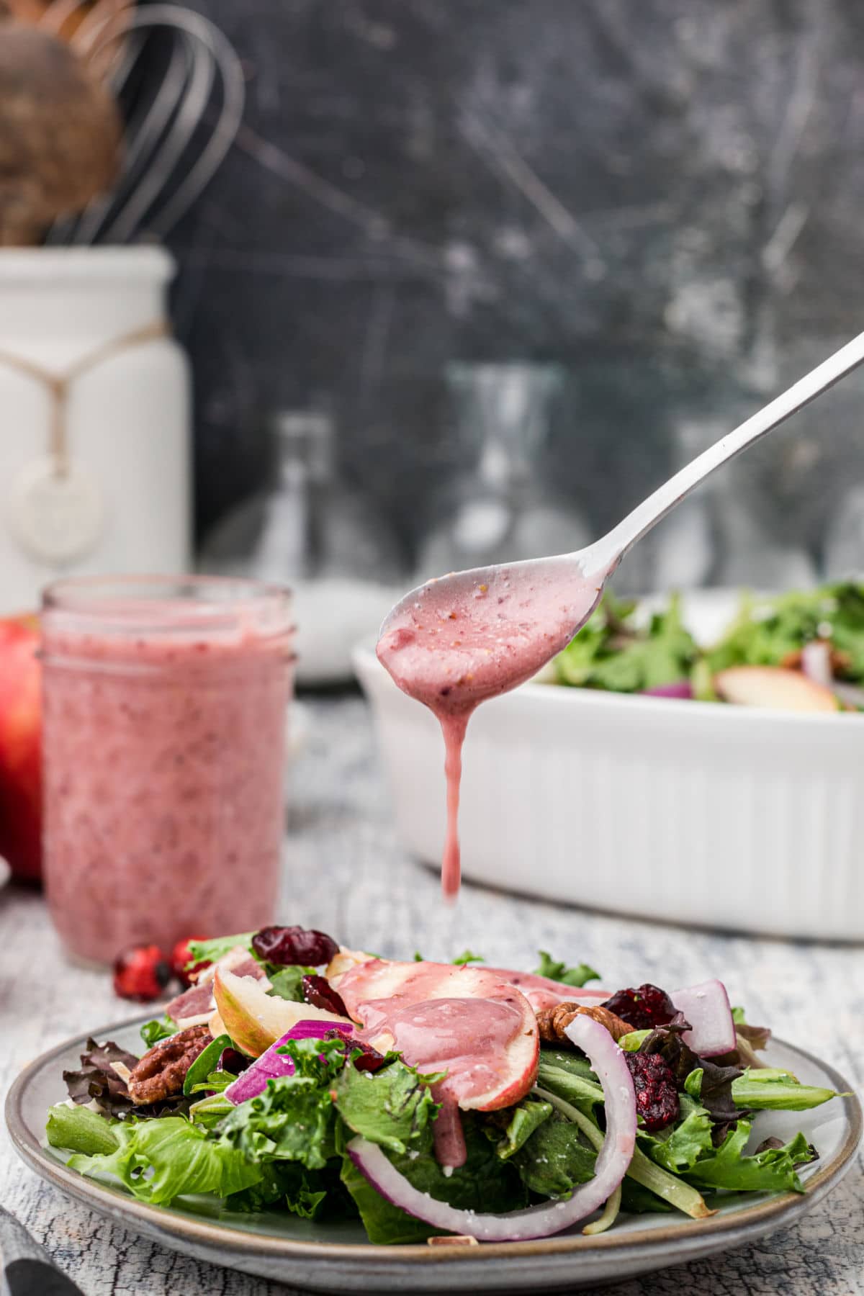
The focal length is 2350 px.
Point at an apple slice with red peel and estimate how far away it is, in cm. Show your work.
Pixel: (450, 1027)
Endpoints: (346, 972), (535, 1073)
Size in the image = √((535 - 346)² + (1073 - 972)²) = 214 px
Actual size ≈ 5.1 cm
Distance = focal length · actual size / size in the image = 2350 · 5.1 / 214 = 56.0 cm
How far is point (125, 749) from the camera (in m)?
0.772
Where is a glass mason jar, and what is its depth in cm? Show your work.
Pixel: (163, 758)
Endpoints: (147, 942), (176, 577)
Size in the image = √((176 - 147)² + (942 - 577)²) = 366 px
Actual size ≈ 12.2 cm
Distance = focal length · actual size / size in the image = 2350 · 12.2 / 366 = 78.3 cm
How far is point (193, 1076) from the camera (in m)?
0.576
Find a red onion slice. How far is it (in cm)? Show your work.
Pixel: (552, 1209)
Endpoints: (412, 1215), (635, 1106)
Size in the image = √((635 - 412)² + (1215 - 1106)²) = 248 px
Actual size ≈ 5.7 cm
Distance = focal length · actual size / size in the image = 2350 · 5.7 / 248 = 54.0 cm
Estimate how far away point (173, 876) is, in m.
0.779
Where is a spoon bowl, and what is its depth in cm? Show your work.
Pixel: (486, 628)
Endpoints: (390, 672), (605, 576)
Size in the image = √((605 - 390)² + (672 - 576)²) = 235 px
Actual size ≈ 6.3 cm
Distance = focal length · actual size / size in the image = 2350 · 6.3 / 235 = 63.0 cm
